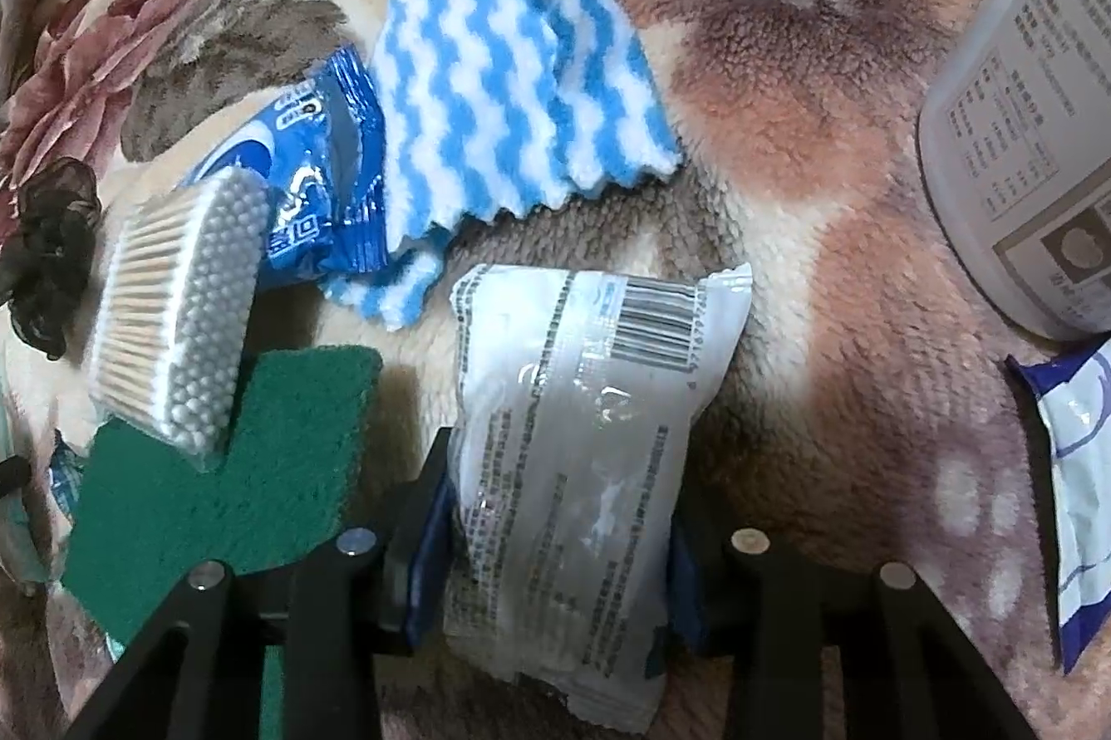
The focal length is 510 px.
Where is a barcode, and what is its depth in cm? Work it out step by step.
Location: (655, 322)
Edge pixels: (618, 317), (693, 330)
Apparent size = sqrt((693 - 618)^2 + (330 - 317)^2) = 76 px
True size ≈ 1.4 cm
Depth = focal length * true size / apparent size = 510 * 1.4 / 76 = 9.4 cm
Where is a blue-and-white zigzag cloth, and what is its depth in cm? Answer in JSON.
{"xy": [521, 70], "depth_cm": 12.4}
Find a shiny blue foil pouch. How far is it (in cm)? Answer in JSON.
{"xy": [305, 186], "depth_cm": 12.9}
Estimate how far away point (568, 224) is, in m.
0.129
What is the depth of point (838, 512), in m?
0.094
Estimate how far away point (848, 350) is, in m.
0.106
